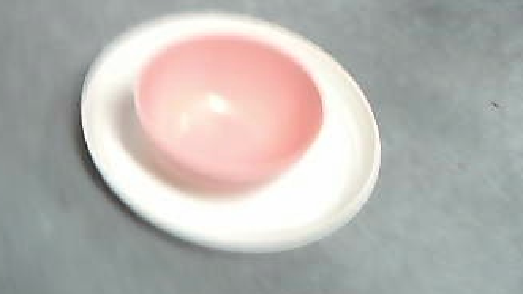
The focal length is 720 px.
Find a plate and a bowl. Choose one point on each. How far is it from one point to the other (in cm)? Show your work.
Plate: at (343, 171), depth ≈ 50.5 cm
Bowl: at (228, 106), depth ≈ 50.7 cm
Difference in the image plane ≈ 9.4 cm
Depth difference = 50.7 - 50.5 = 0.2 cm
Straight-line distance = √(difference in the image plane² + depth difference²) = √(9.4² + 0.2²) = 9.4 cm
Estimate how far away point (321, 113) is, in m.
0.46
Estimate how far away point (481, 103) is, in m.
0.58
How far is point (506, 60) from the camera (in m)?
0.62
